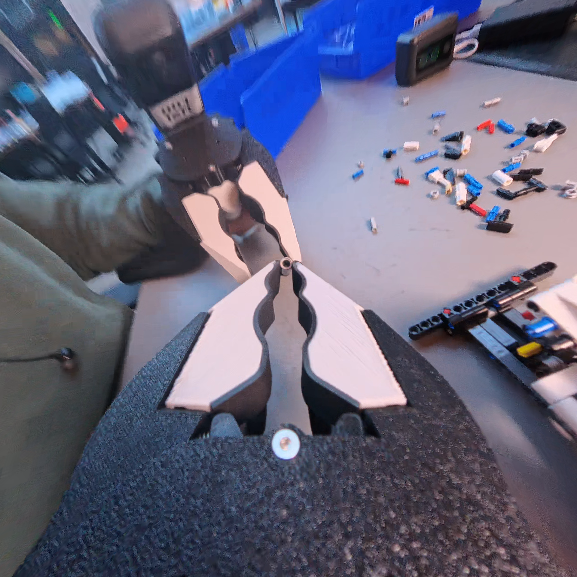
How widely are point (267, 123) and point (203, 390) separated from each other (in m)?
0.425

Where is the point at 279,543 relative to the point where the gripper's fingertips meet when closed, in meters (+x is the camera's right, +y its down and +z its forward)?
(-0.002, 0.056, -0.113)

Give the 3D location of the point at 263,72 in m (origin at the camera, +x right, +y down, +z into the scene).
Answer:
(-0.056, -0.474, 0.530)

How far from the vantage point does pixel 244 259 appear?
0.299 metres

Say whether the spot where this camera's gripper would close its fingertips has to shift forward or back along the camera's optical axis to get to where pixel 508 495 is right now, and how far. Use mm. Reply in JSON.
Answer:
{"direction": "back", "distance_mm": 105}

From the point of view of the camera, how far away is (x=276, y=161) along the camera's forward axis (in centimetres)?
41.5

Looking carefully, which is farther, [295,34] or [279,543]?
[295,34]

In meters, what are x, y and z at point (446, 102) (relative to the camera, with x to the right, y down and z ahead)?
(0.216, -0.254, 0.331)

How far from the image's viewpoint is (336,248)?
25.3cm

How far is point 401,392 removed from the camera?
6.6 cm

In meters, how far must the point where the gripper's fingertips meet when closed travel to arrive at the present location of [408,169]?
0.228

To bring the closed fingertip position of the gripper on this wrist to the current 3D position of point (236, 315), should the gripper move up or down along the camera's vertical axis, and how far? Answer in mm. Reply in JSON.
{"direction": "down", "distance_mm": 25}

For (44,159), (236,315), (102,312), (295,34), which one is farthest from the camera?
(44,159)

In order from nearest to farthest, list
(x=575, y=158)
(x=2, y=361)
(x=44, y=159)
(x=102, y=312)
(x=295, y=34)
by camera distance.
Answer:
(x=2, y=361) < (x=575, y=158) < (x=102, y=312) < (x=295, y=34) < (x=44, y=159)

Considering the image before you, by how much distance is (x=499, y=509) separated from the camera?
0.046 m

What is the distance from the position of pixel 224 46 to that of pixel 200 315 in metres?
3.326

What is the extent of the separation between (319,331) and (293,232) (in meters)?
0.125

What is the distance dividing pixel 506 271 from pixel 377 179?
0.172 m

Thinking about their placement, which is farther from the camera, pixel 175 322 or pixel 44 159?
pixel 44 159

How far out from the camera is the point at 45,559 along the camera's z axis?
0.040 metres

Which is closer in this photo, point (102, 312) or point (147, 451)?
point (147, 451)

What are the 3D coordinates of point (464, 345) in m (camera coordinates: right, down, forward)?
(0.118, 0.038, 0.162)

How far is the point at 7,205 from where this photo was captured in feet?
0.955

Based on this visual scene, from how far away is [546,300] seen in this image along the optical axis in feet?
0.321

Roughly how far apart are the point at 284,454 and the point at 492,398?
152 millimetres

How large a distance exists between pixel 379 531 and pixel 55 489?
234 millimetres

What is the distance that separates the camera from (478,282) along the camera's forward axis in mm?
182
